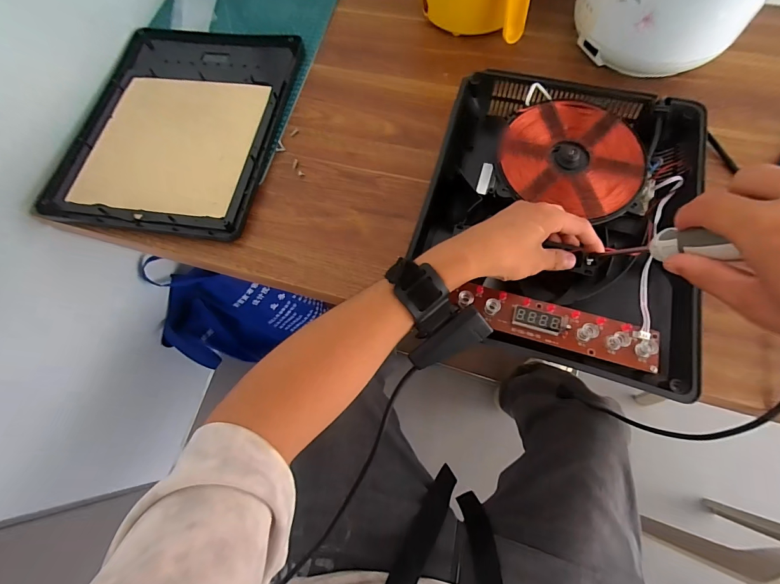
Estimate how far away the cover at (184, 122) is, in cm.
50.8
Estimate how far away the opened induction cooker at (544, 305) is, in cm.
40.0
